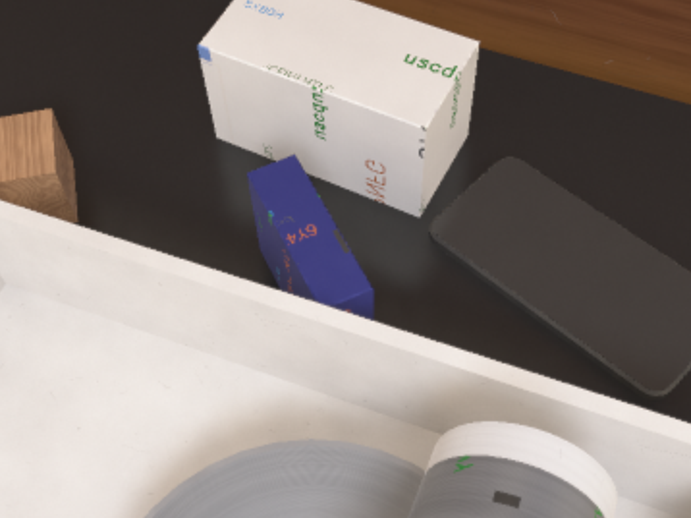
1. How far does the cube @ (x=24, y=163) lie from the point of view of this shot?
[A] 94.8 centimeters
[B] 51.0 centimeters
[B]
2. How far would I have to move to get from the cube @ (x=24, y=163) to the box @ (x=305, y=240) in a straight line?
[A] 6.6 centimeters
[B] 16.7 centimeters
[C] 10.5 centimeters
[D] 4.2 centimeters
[B]
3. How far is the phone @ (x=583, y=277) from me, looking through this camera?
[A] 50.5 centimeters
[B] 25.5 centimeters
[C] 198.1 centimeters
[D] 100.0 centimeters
[A]
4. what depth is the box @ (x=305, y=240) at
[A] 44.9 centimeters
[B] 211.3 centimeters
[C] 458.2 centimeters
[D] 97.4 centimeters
[A]
